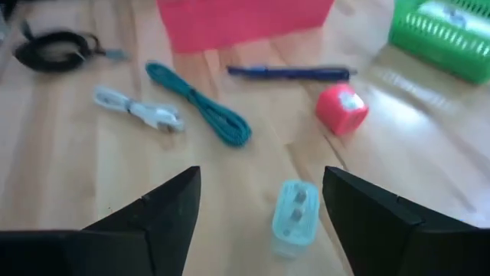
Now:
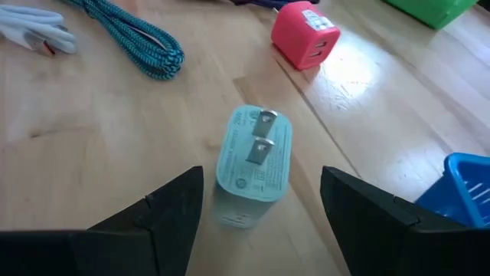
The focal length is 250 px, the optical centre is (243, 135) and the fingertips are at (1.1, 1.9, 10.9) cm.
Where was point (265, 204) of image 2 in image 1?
[300, 246]
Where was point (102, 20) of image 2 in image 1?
[198, 107]
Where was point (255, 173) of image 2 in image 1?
[295, 226]
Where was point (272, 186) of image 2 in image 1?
[305, 235]
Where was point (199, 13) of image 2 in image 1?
[262, 90]
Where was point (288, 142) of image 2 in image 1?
[317, 207]
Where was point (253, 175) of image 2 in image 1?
[293, 228]
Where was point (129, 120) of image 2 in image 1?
[217, 179]
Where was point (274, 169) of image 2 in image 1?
[307, 224]
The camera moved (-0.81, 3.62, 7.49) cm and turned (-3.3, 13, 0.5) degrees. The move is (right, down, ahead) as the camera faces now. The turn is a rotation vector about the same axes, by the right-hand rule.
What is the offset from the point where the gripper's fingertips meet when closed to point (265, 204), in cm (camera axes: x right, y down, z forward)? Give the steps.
Same point in image 1: (300, 246)
Lens distortion: small
With the camera's turn undone = (300, 246) rotated by (3.3, -13, -0.5) degrees = (243, 226)
Disparity in x = 243 - 265 = -22 px
Pixels from centre = 243 - 243 = 0 px
Depth = (focal length * move right - pixels from centre * move ahead) / disparity = (250 * (-0.81) - 0 * 7.49) / (-22) = (-202.5 - 0) / (-22) = -202.5 / (-22) = 9.2 cm
Right of the camera = (x - centre x) * depth / focal length = (265 - 243) * 9.2 / 250 = 0.8 cm
Down from the camera = (y - centre y) * depth / focal length = (204 - 135) * 9.2 / 250 = 2.5 cm
From the fingertips = (right, down, depth) - fingertips = (0.8, 2.5, 9.2) - (1.1, 1.9, 10.9) = (-0.3, 0.6, -1.7) cm
Between the fingers? yes
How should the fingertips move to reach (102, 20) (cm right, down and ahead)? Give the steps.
Same point in image 1: (198, 107)
Lens distortion: small
With the camera's turn undone = (198, 107) rotated by (3.3, -13, -0.5) degrees = (135, 90)
Disparity in y = 90 - 20 = 70 px
Pixels from centre = 90 - 135 = -45 px
Depth = (focal length * move down - pixels from centre * move ahead) / disparity = (250 * 3.62 - (-45) * 7.49) / 70 = (905 - (-337.05)) / 70 = 1242.05 / 70 = 17.7 cm
Right of the camera ≈ -10.1 cm
Down from the camera ≈ -8.3 cm
From the fingertips = (right, down, depth) - fingertips = (-10.1, -8.3, 17.7) - (1.1, 1.9, 10.9) = (-11.2, -10.2, 6.8) cm
Between the fingers? no
